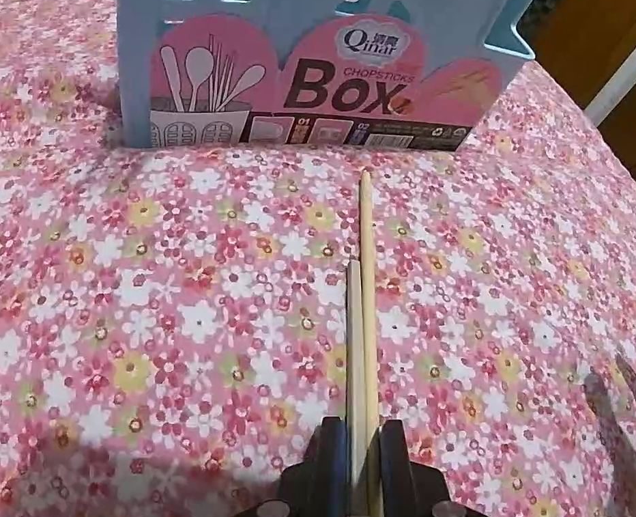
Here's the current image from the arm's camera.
the surface at (181, 205) ↔ the surface at (263, 315) distance: 0.056 m
the surface at (555, 270) ↔ the surface at (172, 97) distance: 0.194 m
the surface at (102, 22) ↔ the surface at (529, 492) distance: 0.354 m
depth at the surface at (555, 270): 0.187 m
